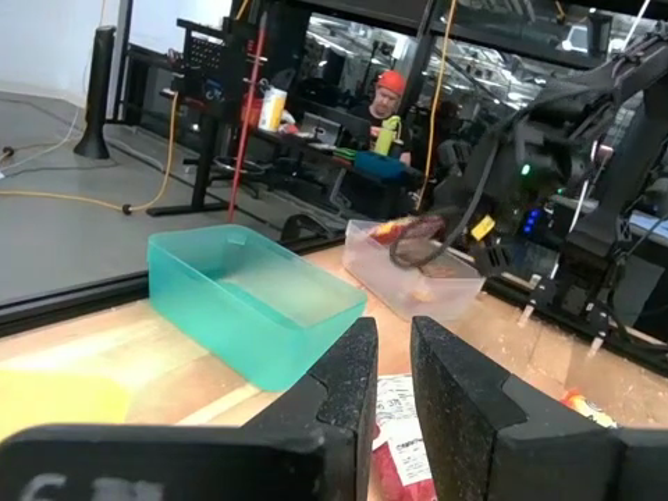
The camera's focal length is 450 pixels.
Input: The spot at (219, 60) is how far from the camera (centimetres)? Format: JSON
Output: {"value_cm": 215.2}
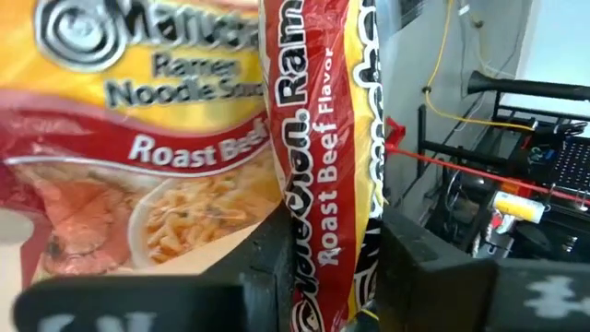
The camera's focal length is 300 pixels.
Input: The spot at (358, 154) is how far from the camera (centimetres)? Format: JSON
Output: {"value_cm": 8.0}
